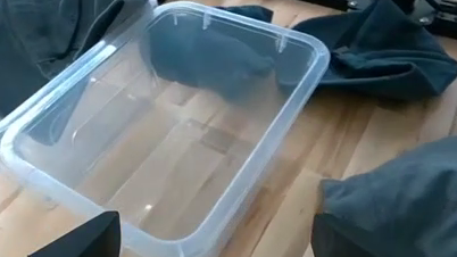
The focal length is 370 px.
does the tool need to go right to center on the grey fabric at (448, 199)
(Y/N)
Y
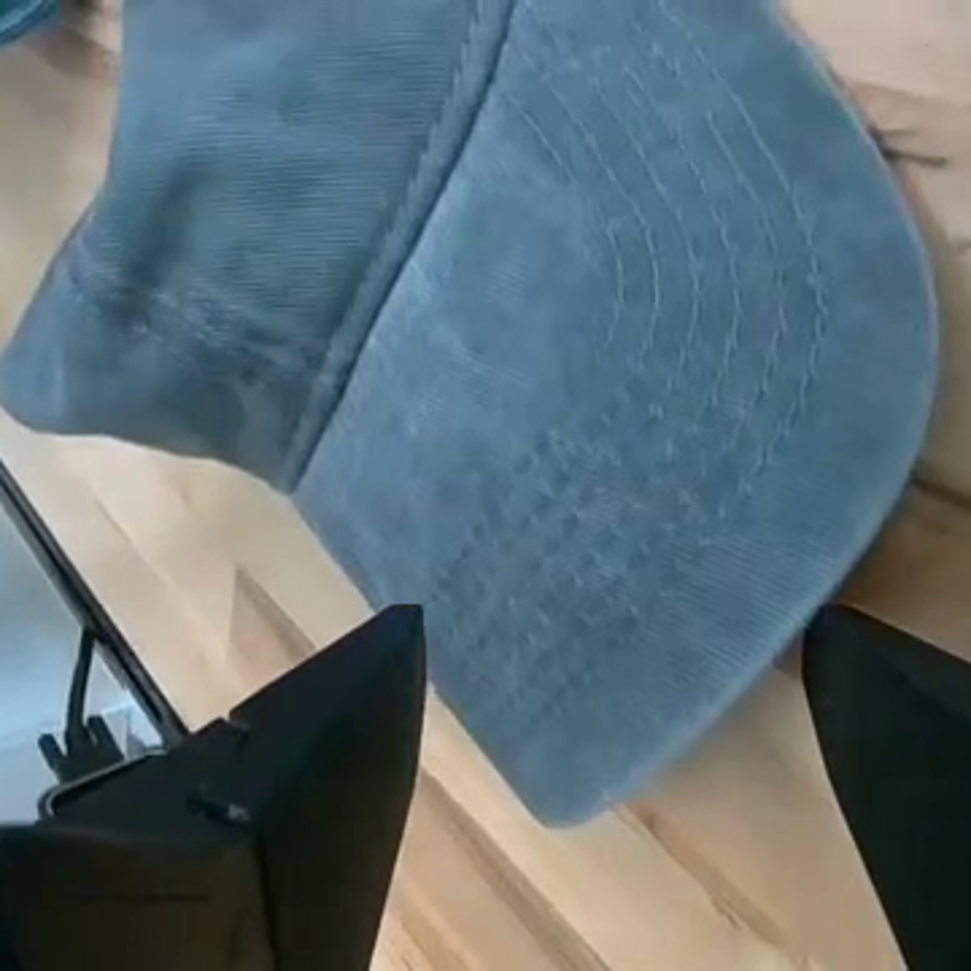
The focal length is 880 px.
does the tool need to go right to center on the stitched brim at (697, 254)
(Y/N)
Y
